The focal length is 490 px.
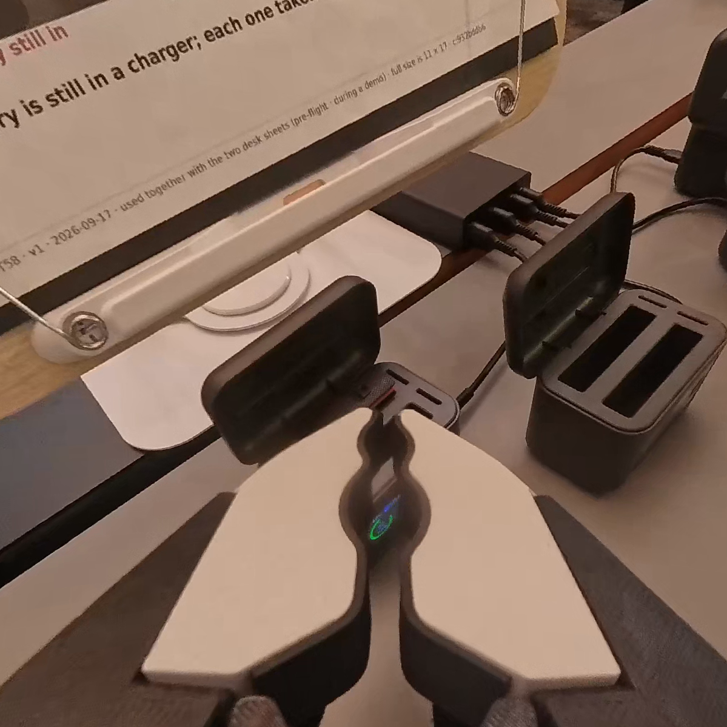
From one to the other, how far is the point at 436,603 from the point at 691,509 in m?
0.180

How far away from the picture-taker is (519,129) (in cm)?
45.0

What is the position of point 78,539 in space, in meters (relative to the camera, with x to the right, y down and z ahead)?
(-0.134, 0.087, 0.228)

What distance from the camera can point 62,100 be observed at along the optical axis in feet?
0.544

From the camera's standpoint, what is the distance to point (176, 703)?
0.178 feet

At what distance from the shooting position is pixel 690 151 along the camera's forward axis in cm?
33.1

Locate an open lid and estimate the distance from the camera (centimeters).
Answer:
(294, 366), 18.2 centimeters

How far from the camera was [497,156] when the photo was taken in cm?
42.4

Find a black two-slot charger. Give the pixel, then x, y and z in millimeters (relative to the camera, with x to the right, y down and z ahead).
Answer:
[621, 391], at (106, 14, 193)

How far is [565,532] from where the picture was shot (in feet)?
0.264

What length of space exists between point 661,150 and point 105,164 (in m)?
0.364

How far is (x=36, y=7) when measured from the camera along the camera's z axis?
16.2cm

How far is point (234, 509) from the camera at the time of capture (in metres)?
0.088

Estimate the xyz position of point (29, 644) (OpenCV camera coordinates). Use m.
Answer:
(-0.140, 0.121, 0.195)
